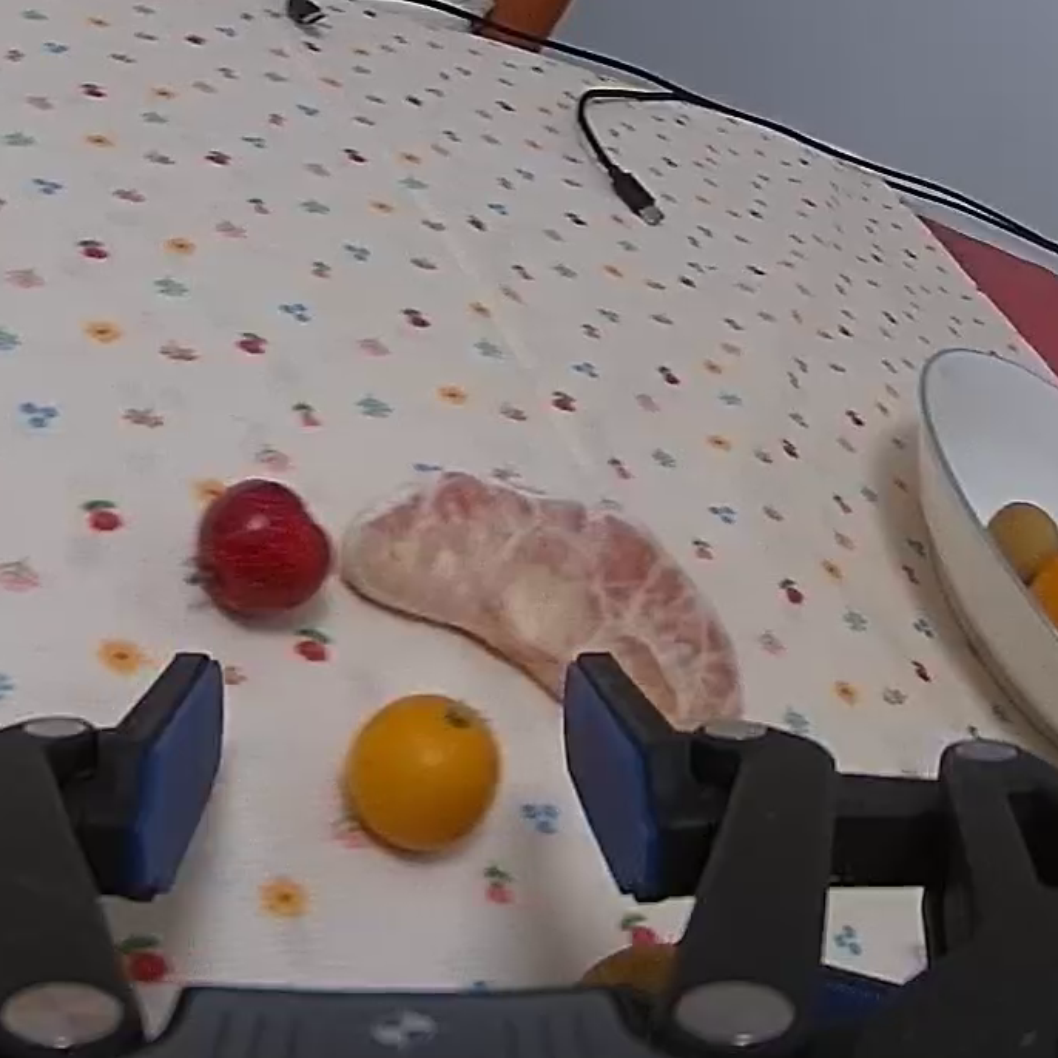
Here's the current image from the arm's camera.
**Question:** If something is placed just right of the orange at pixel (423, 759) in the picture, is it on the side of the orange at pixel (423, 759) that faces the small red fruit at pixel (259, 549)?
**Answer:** no

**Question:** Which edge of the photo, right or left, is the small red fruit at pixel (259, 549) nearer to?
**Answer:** left

